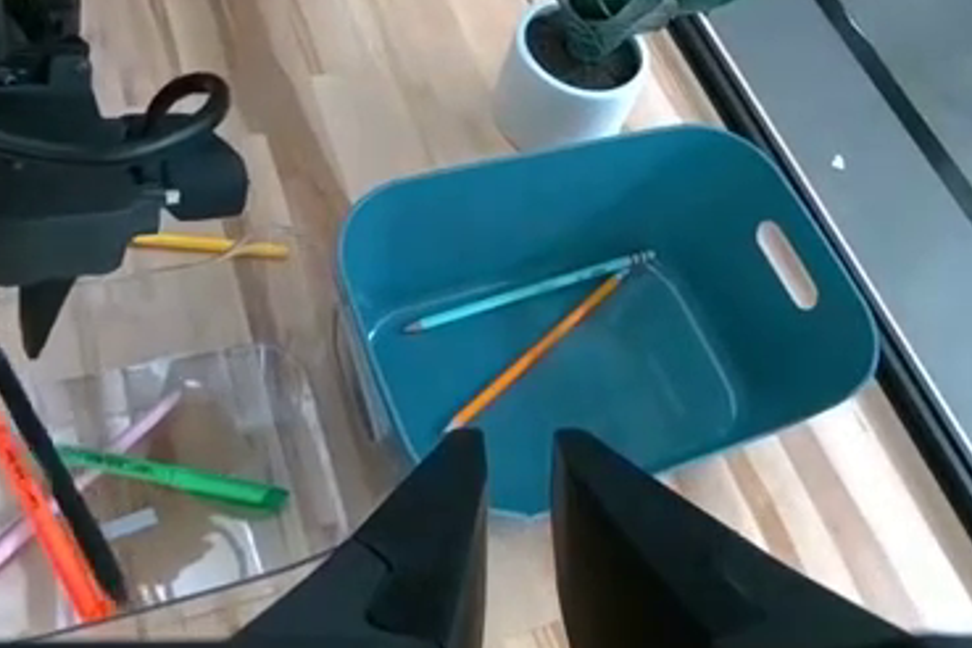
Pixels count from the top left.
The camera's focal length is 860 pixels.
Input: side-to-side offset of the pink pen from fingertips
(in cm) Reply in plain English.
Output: The arm's lateral step to align the jaws with the pink pen is 23.7 cm to the left.
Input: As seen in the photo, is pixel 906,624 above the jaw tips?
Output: No.
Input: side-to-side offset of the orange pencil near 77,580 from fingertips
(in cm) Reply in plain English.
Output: The arm's lateral step to align the jaws with the orange pencil near 77,580 is 20.1 cm to the left.
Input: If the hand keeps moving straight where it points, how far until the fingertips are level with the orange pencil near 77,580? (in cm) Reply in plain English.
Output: The fingertips would draw even with the orange pencil near 77,580 after a forward move of 26.5 cm.
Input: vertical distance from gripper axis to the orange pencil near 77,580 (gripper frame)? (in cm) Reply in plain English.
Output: The up/down offset of the orange pencil near 77,580 from the tool axis, in the gripper's frame, is 22.3 cm down.
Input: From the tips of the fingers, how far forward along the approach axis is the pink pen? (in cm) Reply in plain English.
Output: The forward offset of the pink pen from the gripper's fingertips along the gripper's pointing direction is 27.7 cm.
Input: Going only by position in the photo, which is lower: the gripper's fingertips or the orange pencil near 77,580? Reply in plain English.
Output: In the photo, the orange pencil near 77,580 appears lower than the gripper's fingertips.
